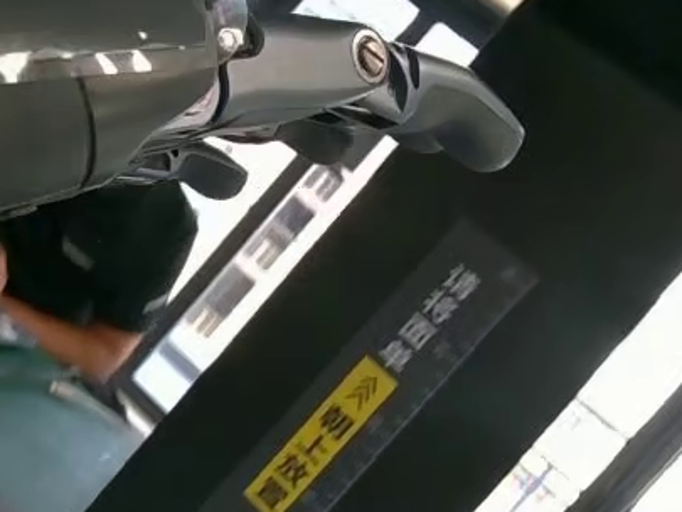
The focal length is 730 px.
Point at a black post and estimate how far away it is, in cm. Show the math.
Location: (406, 410)
Endpoints: (389, 164), (606, 351)
Size in pixels = sqrt((606 - 389)**2 + (351 - 164)**2) = 286 px
Actual size ~ 13.8 cm
Depth = focal length * actual size / size in pixels = 730 * 13.8 / 286 = 35.2 cm
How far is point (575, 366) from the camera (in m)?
0.34
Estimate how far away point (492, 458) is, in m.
0.33
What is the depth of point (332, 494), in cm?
33.8
